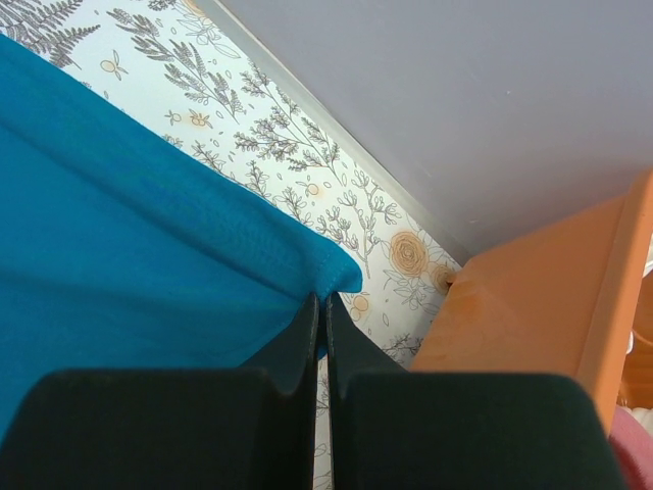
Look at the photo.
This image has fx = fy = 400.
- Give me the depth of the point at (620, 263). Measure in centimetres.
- 17.4 centimetres
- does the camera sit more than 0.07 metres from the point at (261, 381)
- no
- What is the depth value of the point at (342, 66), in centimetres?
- 31.9 centimetres
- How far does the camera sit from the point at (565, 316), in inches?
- 7.3 inches
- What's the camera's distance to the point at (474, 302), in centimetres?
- 26.6 centimetres
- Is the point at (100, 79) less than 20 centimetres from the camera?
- no
